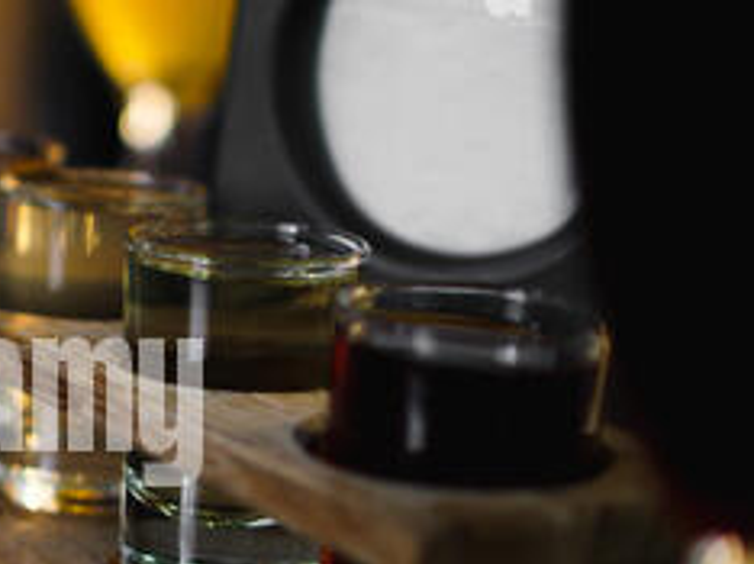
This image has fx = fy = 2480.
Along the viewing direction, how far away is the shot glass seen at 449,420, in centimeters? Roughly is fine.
About 41 centimeters.
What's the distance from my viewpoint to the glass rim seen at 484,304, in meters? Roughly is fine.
0.44 meters, roughly.
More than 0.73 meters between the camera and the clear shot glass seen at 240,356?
No
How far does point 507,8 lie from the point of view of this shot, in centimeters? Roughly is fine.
About 50 centimeters.
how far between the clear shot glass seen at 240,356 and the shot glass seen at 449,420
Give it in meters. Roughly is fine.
Close to 0.06 meters.
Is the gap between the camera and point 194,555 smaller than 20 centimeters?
No
